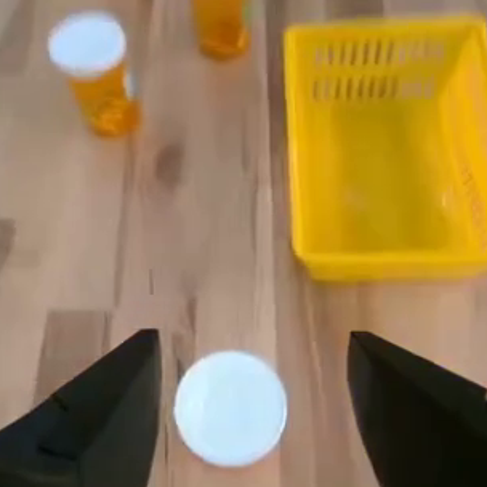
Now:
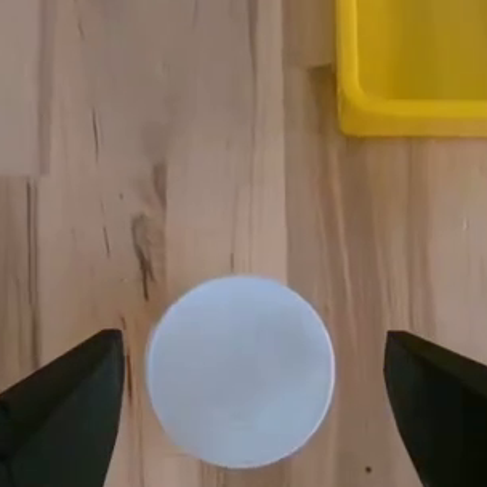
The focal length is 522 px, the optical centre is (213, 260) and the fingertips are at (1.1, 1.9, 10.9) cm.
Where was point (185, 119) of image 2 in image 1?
[208, 273]
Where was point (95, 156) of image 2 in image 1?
[150, 297]
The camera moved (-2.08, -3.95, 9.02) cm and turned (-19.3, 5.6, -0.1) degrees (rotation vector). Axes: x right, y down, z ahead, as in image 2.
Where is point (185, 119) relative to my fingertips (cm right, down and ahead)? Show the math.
Match in image 1: (208, 273)
Lens distortion: small
Without the rotation = (208, 273) rotated by (19.3, -5.6, 0.1) degrees = (155, 91)
Parallax in x = 155 - 185 = -30 px
Pixels from centre = 155 - 213 = -58 px
Depth = (focal length * move right - pixels from centre * move ahead) / parallax = (522 * (-2.08) - (-58) * 9.02) / (-30) = (-1085.76 - (-523.16)) / (-30) = -562.6 / (-30) = 18.8 cm
Right of the camera = (x - centre x) * depth / focal length = (185 - 213) * 18.8 / 522 = -1.0 cm
Down from the camera = (y - centre y) * depth / focal length = (119 - 260) * 18.8 / 522 = -5.1 cm
Offset = (right, down, depth) - fingertips = (-1.0, -5.1, 18.8) - (1.1, 1.9, 10.9) = (-2.1, -7.0, 7.9) cm
Would the fingertips close on that exact spot? no
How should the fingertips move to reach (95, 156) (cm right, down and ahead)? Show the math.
Match in image 1: (150, 297)
Lens distortion: small
Without the rotation = (150, 297) rotated by (19.3, -5.6, 0.1) degrees = (94, 117)
Parallax in y = 117 - 156 = -39 px
Pixels from centre = 117 - 260 = -143 px
Depth = (focal length * move down - pixels from centre * move ahead) / parallax = (522 * (-3.95) - (-143) * 9.02) / (-39) = (-2061.9 - (-1289.86)) / (-39) = -772.04 / (-39) = 19.8 cm
Right of the camera = (x - centre x) * depth / focal length = (95 - 213) * 19.8 / 522 = -4.5 cm
Down from the camera = (y - centre y) * depth / focal length = (156 - 260) * 19.8 / 522 = -3.9 cm
Offset = (right, down, depth) - fingertips = (-4.5, -3.9, 19.8) - (1.1, 1.9, 10.9) = (-5.6, -5.8, 8.9) cm
Would the fingertips close on that exact spot? no
